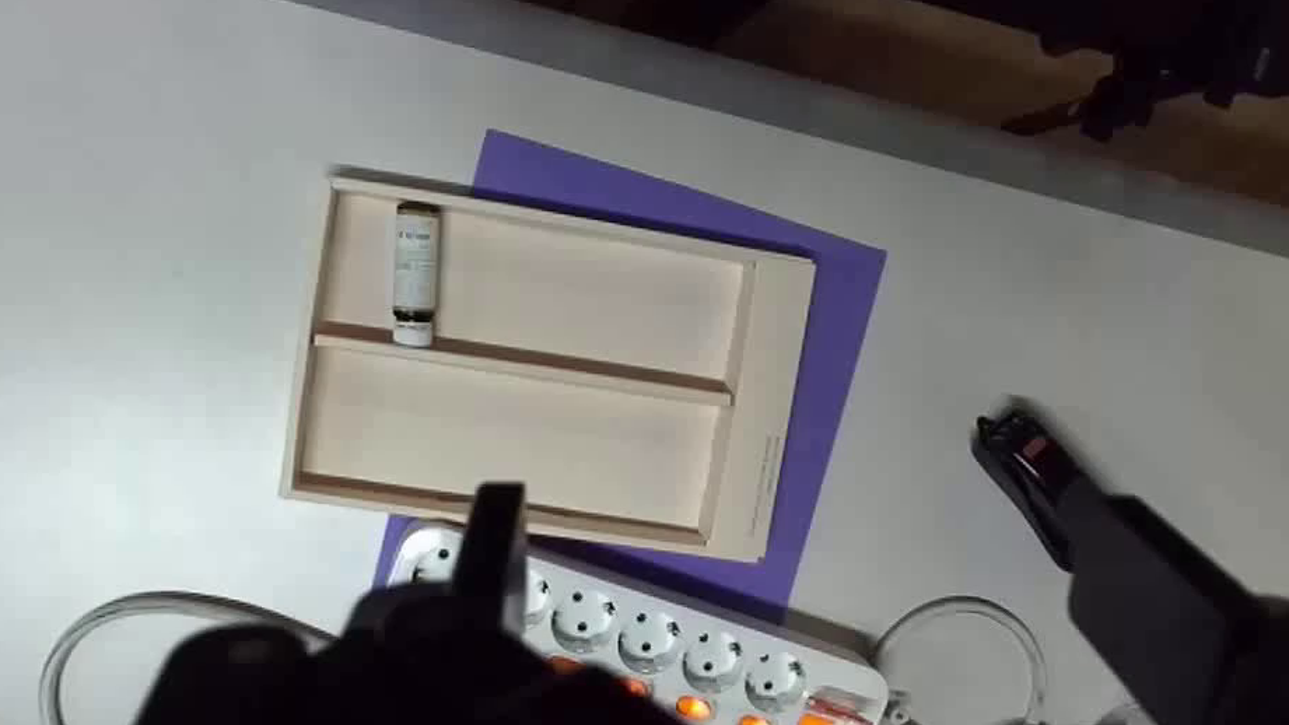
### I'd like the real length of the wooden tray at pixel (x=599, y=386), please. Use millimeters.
292 mm or so.

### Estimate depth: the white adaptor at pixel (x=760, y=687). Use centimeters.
That's 63.8 cm.

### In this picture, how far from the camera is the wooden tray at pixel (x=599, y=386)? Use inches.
It's about 24.1 in away.

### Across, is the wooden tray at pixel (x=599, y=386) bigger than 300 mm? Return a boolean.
false

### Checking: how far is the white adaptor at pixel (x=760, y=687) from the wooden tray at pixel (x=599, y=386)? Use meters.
Estimated: 0.213 m.

